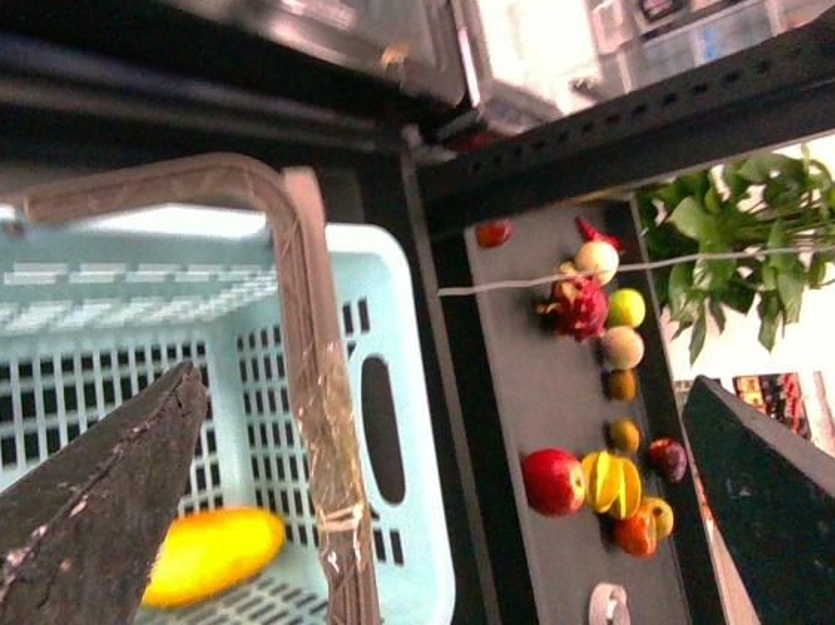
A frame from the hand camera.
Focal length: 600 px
Q: Horizontal and vertical move so the jaws point at the mango at (x=211, y=555)?
1: 133mm to the right and 317mm down
2: 133mm to the right and 317mm up
3: 133mm to the left and 317mm down
4: 133mm to the left and 317mm up
A: 3
Q: What's the depth to the handle at (x=309, y=360)?
1: 199mm
2: 673mm
3: 1239mm
4: 366mm
A: 1
Q: In the direction the fingers point, how far is the mango at (x=211, y=555) ahead of the jaws?
1: 105mm
2: 344mm
3: 190mm
4: 623mm
A: 3
Q: How far left or right should I steer the arm to line up with the handle at (x=309, y=360)?
1: 34mm to the right
2: 34mm to the left
A: 2
